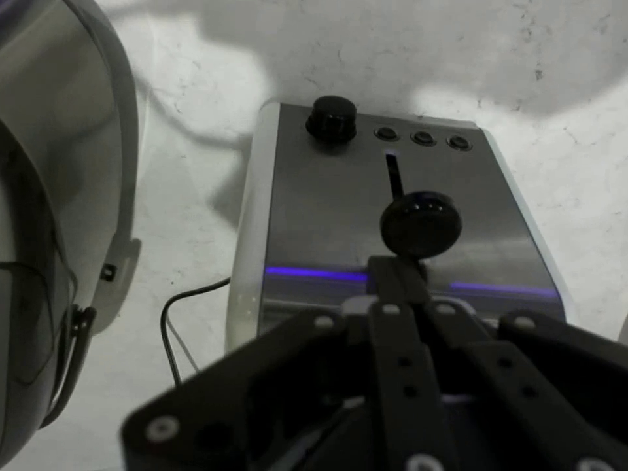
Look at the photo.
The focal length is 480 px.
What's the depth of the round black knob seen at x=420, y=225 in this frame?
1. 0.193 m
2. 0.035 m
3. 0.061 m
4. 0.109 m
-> 1.
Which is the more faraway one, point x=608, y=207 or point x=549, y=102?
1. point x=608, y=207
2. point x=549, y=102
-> 1.
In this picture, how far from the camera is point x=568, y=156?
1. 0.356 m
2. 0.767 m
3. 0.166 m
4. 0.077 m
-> 1.
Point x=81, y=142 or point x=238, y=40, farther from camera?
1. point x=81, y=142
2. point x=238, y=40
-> 2.
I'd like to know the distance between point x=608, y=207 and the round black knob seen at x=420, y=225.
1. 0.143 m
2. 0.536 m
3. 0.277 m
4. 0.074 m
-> 3.
